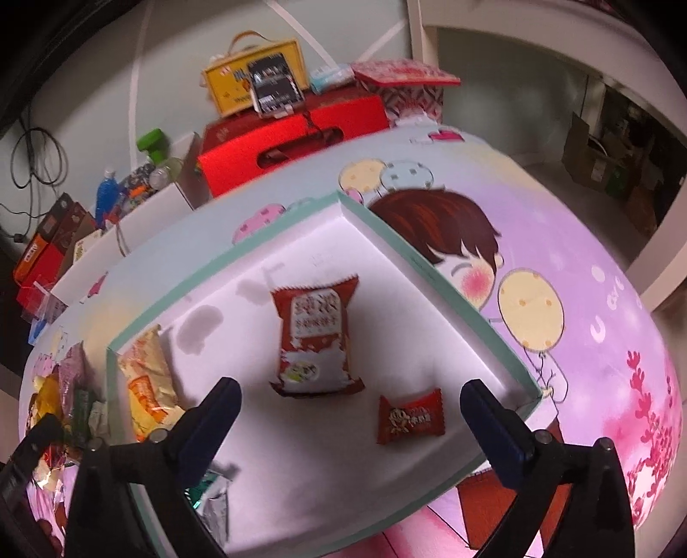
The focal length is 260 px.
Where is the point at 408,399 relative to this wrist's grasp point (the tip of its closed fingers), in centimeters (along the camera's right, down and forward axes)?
(3.6, 2.3, 2.4)

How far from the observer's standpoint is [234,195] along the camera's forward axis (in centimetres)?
31.8

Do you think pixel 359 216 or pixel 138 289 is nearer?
pixel 359 216

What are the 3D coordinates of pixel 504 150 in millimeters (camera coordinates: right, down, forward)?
(686, -668, 868)

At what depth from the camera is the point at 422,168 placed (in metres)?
0.258

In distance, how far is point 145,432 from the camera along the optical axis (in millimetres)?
136

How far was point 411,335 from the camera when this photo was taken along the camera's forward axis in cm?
17.5

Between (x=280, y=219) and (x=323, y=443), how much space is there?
18.5 centimetres

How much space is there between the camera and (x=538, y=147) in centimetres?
89.0

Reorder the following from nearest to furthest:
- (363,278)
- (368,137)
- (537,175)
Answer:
1. (363,278)
2. (368,137)
3. (537,175)

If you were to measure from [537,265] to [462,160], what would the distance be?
0.535ft

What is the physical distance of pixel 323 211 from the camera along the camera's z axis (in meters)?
0.237

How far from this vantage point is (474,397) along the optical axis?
0.088 meters

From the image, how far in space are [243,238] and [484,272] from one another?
9.37 inches

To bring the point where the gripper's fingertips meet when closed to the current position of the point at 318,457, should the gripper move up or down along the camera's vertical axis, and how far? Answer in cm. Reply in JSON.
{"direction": "down", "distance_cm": 6.0}

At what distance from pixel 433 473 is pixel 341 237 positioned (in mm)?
200

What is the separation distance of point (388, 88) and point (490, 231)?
0.423 meters

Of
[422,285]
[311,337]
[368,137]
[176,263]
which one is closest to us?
[311,337]

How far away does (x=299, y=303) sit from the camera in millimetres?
171

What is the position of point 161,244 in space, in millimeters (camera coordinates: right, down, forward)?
(-263, -82, 298)

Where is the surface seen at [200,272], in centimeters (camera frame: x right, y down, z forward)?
(-13.4, -2.7, 21.1)

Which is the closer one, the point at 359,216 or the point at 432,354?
the point at 432,354

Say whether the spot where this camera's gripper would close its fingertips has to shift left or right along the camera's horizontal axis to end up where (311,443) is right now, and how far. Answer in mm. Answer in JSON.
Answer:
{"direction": "left", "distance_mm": 24}

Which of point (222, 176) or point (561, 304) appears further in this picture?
point (222, 176)

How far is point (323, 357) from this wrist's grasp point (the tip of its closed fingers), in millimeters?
26

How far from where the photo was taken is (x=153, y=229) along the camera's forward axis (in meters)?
0.339

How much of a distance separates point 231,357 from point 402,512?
0.529ft
